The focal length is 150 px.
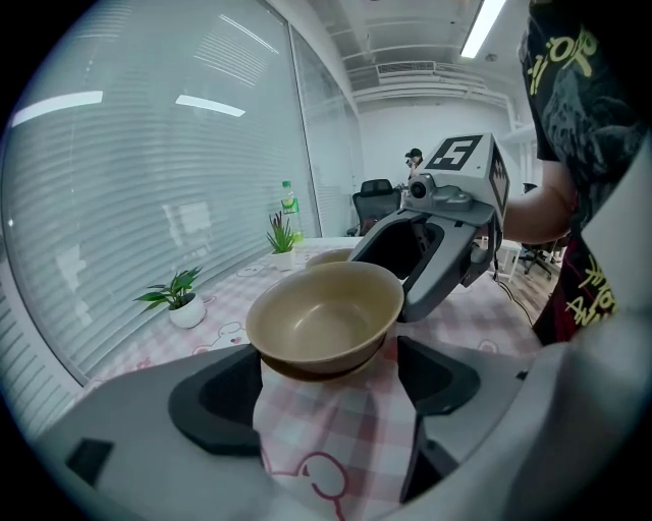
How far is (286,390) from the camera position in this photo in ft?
0.385

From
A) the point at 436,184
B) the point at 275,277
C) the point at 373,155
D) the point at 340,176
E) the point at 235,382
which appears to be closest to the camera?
the point at 235,382

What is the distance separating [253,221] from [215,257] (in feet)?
0.636

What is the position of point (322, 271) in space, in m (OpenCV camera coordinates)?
(-0.005, 0.008, 0.146)

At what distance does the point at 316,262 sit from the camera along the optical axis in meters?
0.290

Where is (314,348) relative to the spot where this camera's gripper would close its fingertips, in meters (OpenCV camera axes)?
(-0.019, 0.014, 0.002)

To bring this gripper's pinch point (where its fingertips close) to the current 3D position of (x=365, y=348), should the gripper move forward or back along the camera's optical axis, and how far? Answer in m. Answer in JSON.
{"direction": "back", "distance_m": 0.041}

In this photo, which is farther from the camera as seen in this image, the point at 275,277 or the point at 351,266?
the point at 275,277

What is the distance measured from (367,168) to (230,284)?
316.8 cm

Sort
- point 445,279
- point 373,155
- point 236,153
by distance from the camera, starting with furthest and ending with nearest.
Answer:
point 373,155, point 236,153, point 445,279

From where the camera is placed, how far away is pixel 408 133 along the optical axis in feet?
6.984

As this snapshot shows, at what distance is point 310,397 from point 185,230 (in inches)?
17.17

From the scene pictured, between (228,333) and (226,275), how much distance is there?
25.8cm

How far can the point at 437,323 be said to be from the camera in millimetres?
161

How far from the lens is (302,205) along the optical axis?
791mm

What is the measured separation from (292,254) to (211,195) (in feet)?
0.979

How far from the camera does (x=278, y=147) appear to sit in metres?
0.576

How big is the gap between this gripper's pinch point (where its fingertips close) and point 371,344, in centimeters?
4.4

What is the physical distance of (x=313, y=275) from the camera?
146 millimetres

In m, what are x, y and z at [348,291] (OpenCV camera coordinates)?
(0.019, 0.026, 0.140)

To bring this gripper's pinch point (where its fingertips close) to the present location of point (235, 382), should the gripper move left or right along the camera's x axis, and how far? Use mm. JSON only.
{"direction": "left", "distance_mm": 48}

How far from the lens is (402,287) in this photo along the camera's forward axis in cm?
10.5

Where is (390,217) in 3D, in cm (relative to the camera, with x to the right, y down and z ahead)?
(7.8, -5.8, 17.9)

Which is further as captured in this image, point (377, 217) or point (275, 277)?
point (377, 217)

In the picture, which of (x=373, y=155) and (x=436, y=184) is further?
(x=373, y=155)

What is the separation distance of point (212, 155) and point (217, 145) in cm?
4.2

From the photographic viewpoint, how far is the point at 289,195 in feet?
1.800
